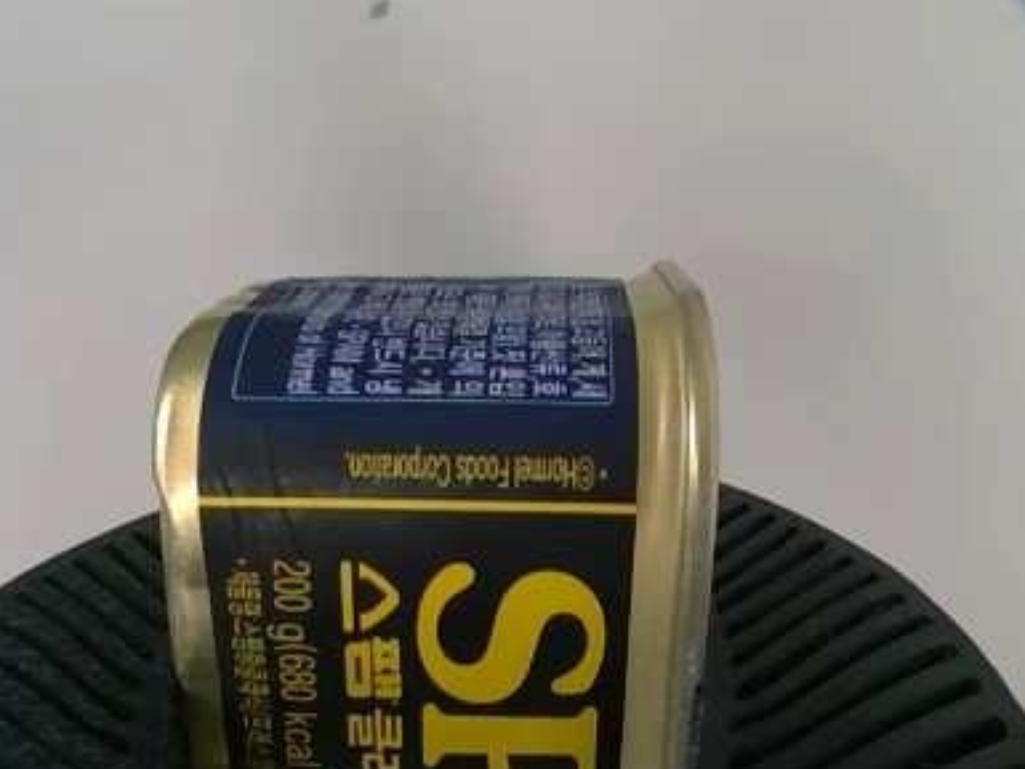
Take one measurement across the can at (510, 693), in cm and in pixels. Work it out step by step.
True size ≈ 4.4 cm
Edges: (187, 693), (693, 693)
Size in pixels = 693 - 187 = 506 px
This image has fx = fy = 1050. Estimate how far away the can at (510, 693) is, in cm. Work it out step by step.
Distance = focal length · true size / size in pixels = 1050 · 4.4 / 506 = 9.1 cm
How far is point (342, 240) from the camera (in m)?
0.333
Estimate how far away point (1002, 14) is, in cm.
38.8
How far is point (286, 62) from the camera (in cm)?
36.0
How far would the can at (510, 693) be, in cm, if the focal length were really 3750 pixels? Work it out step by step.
Distance = focal length · true size / size in pixels = 3750 · 4.4 / 506 = 32.6 cm
